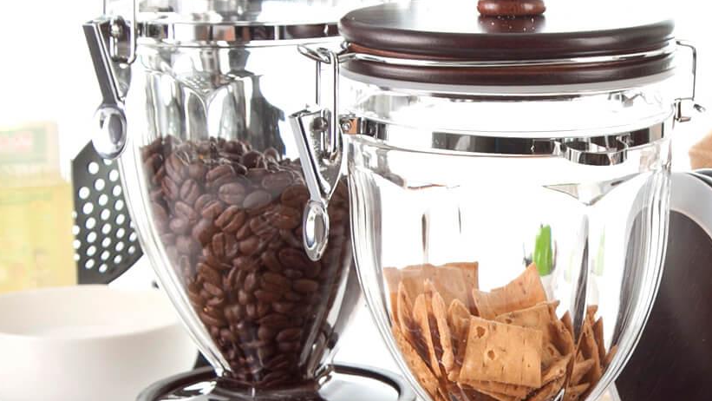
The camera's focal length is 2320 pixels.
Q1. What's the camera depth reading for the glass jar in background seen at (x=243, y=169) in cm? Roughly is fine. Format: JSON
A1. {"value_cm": 91}

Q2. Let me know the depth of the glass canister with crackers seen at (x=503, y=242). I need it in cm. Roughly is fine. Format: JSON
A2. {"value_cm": 83}

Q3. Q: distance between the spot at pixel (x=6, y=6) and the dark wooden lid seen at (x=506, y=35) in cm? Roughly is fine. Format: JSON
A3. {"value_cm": 43}

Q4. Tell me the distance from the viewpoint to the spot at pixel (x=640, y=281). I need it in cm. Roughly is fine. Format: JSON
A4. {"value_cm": 87}

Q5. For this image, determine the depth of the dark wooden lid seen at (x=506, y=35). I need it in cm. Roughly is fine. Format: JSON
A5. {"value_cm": 79}

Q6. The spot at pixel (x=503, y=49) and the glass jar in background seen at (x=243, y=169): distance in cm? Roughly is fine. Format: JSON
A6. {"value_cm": 17}

